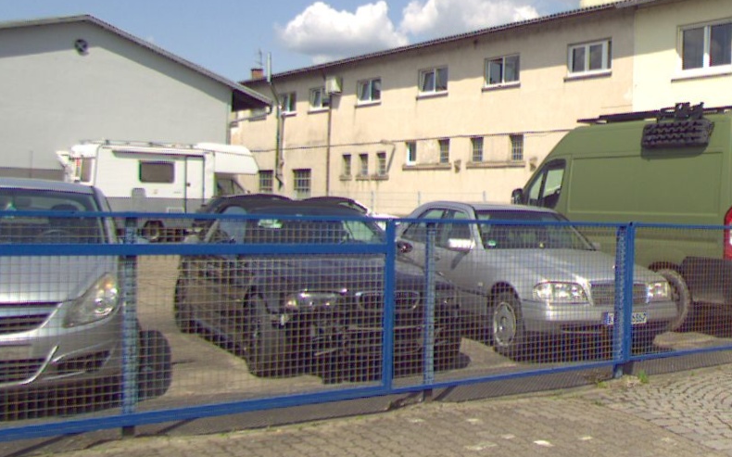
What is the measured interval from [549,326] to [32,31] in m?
28.7

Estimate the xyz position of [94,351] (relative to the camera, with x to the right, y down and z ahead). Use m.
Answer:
(-1.64, 0.73, 6.09)

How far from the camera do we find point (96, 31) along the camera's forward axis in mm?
33879

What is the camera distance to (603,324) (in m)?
7.89

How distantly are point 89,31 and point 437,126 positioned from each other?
1236 centimetres

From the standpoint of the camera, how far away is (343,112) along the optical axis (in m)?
40.3

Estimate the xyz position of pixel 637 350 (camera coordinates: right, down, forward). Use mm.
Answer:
(2312, 1012, 7593)

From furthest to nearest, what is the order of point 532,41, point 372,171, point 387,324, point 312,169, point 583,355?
point 312,169 > point 372,171 > point 532,41 > point 583,355 > point 387,324

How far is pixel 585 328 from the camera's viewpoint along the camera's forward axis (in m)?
7.16

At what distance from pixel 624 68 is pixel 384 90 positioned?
13.2 metres

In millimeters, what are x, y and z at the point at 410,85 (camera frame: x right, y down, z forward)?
(1775, -5336, 35904)

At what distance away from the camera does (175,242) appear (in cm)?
547

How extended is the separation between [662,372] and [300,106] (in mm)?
37029

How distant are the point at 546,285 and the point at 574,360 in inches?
27.5

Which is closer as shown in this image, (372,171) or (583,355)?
(583,355)

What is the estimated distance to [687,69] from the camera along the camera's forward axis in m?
24.1

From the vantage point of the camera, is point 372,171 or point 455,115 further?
point 372,171

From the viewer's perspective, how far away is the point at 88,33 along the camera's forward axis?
3378 centimetres

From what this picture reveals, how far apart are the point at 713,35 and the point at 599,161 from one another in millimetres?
17900

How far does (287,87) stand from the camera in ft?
147

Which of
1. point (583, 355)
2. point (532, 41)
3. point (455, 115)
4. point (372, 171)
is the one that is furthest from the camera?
point (372, 171)

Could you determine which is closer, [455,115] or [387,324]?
[387,324]

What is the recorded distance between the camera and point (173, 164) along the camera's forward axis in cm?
2796
